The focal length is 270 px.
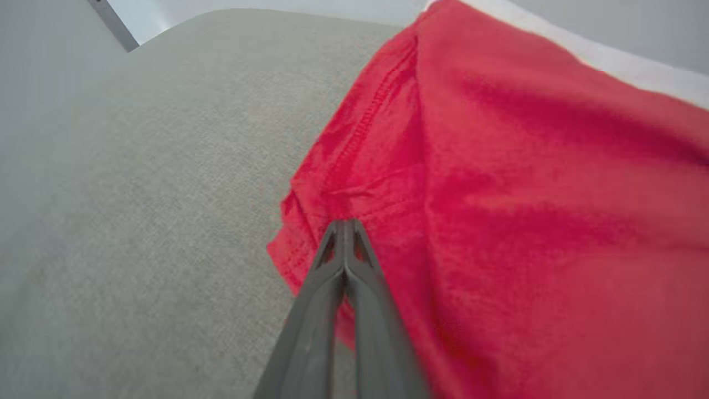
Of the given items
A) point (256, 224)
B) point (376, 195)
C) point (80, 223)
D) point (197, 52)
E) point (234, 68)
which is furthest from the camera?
point (197, 52)

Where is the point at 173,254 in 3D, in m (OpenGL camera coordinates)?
(-0.099, -0.019, -0.148)

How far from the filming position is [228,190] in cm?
16.3

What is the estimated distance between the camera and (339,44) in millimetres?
244

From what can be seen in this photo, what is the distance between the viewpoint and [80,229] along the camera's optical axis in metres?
0.175

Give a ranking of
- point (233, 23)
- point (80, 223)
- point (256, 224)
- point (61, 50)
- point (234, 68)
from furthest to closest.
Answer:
point (61, 50) > point (233, 23) > point (234, 68) > point (80, 223) > point (256, 224)

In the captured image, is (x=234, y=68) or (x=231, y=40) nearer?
(x=234, y=68)

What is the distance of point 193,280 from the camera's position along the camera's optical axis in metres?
0.138

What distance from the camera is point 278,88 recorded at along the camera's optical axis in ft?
0.702

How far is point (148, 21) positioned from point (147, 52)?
850 mm

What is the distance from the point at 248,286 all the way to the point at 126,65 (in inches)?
14.34

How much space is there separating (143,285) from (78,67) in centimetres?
104.3

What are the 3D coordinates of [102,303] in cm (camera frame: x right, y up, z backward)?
(-13.7, -4.5, -14.3)

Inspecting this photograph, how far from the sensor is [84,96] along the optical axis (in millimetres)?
298

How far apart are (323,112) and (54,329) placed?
204 mm

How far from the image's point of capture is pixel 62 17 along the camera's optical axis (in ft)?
2.252

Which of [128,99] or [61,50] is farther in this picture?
[61,50]

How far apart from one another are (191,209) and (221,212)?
0.071ft

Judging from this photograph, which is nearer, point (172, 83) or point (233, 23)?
point (172, 83)

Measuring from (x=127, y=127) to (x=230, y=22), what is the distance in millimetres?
194

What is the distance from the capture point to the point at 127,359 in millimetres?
126

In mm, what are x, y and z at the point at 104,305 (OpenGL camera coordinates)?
(-135, -46, -142)

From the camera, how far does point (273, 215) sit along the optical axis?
0.485ft
